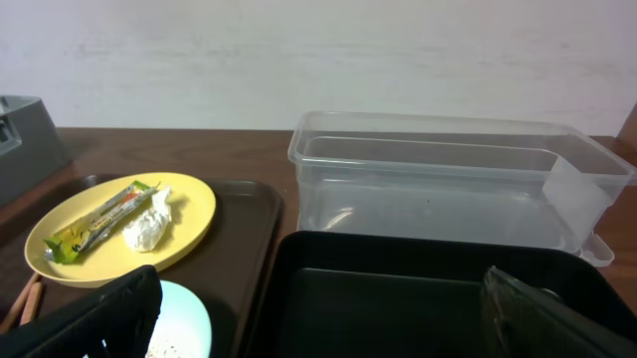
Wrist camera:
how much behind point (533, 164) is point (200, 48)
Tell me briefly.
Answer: It's 14.4 centimeters farther away.
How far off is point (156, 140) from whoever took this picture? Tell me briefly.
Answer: It's about 57.5 centimeters away.
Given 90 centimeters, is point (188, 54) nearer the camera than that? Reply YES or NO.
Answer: YES
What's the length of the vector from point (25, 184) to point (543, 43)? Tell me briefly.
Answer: roughly 80.7 centimeters
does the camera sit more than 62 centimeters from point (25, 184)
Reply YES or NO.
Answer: NO
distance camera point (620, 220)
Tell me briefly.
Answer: I'd estimate 38.7 centimeters.
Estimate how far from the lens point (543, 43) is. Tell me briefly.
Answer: Approximately 52.4 centimeters.
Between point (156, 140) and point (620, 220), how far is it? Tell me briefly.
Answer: Straight line: 68.9 centimeters.
